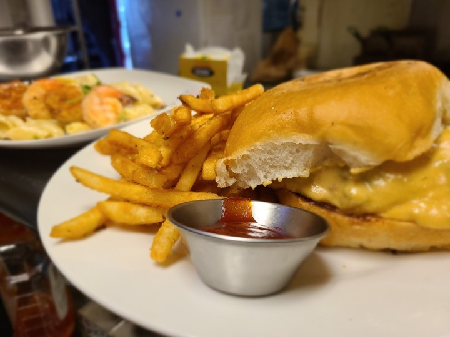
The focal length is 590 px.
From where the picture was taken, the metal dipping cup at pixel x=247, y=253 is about 22.8 cm away.
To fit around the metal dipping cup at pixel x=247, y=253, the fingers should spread 5.2 cm.
